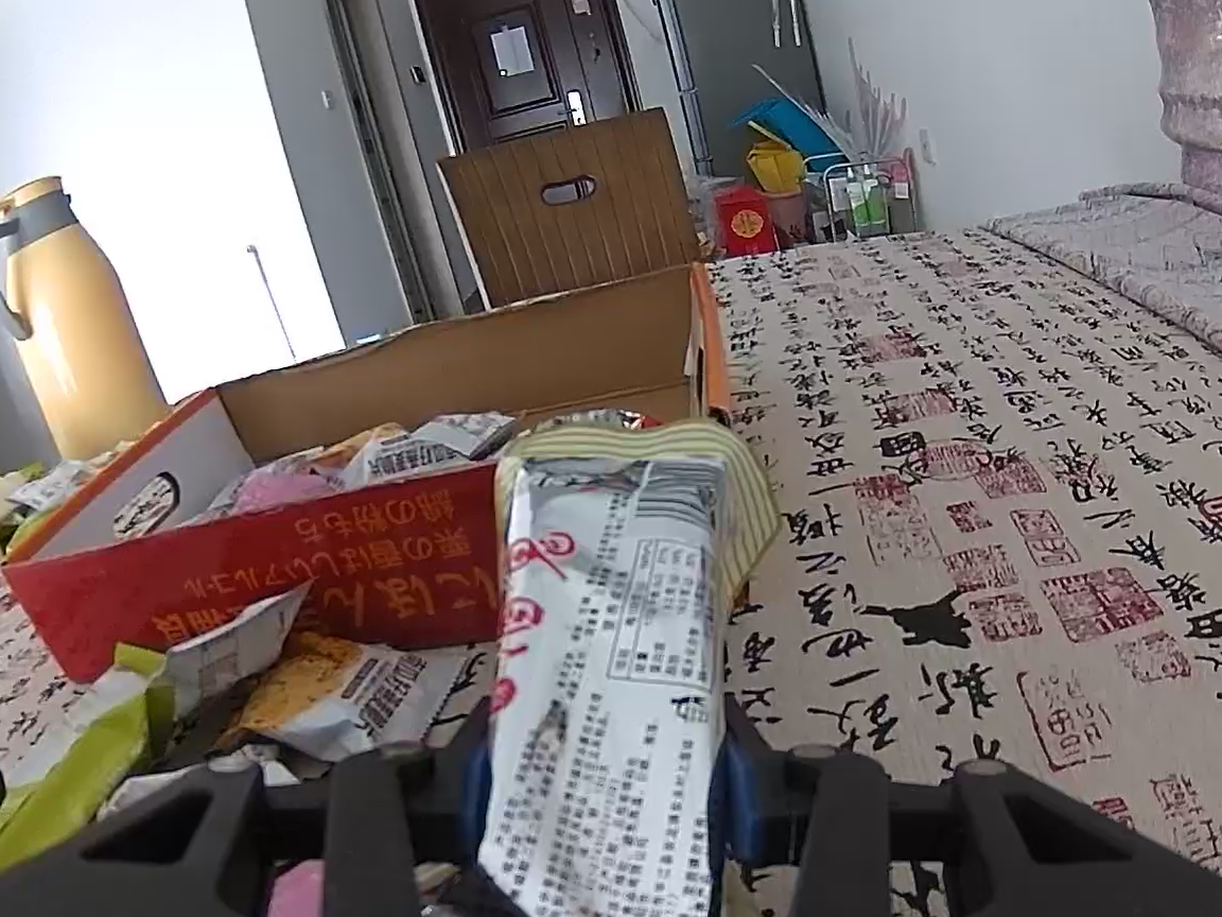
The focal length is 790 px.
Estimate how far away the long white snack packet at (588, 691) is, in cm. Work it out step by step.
Real size ~ 3.4 cm
Opposite edges: (496, 687), (721, 697)
Size in pixels = sqrt((721 - 496)**2 + (697 - 687)**2) = 225 px
Depth = focal length * real size / size in pixels = 790 * 3.4 / 225 = 11.9 cm
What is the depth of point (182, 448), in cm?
43.3
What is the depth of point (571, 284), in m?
1.252
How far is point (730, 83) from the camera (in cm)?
269.3
